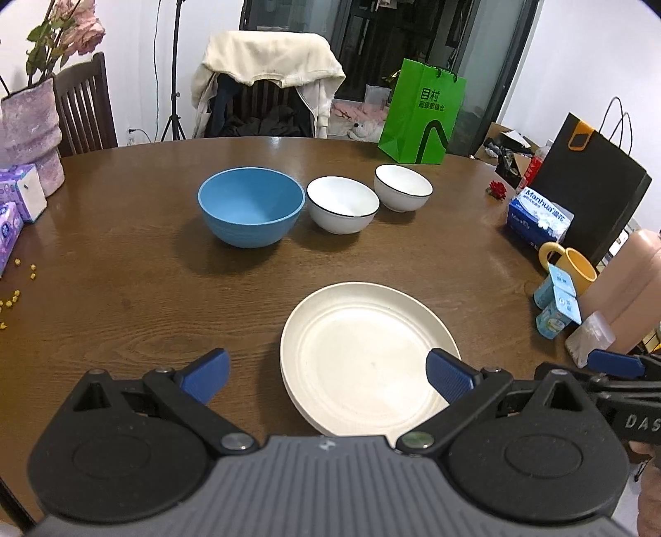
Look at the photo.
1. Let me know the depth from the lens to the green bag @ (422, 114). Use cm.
Roughly 67.0 centimetres from the viewpoint.
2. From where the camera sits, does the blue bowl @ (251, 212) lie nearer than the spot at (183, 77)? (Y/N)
Y
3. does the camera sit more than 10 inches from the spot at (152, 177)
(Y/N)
Y
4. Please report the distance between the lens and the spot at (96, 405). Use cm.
Maybe 7.1 centimetres.
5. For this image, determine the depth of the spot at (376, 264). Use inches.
That's 18.3 inches.
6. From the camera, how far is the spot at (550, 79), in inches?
Estimated at 73.0 inches.
